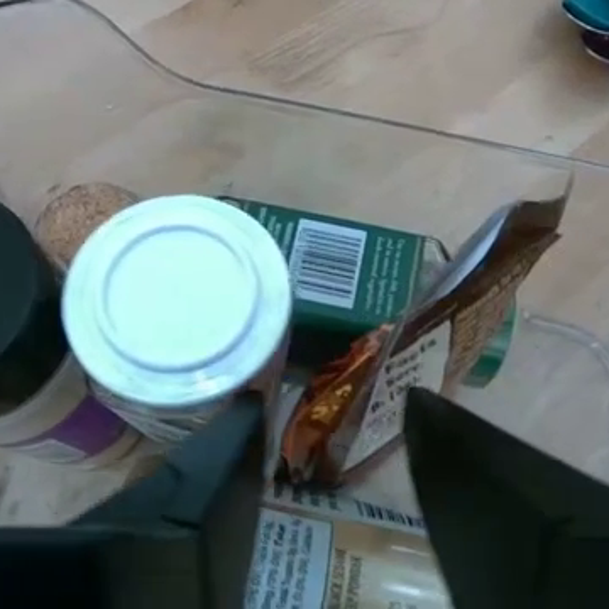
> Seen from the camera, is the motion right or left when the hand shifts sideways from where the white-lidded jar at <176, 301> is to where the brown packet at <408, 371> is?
Right
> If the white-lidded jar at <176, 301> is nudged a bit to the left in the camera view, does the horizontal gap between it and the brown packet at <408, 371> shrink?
No
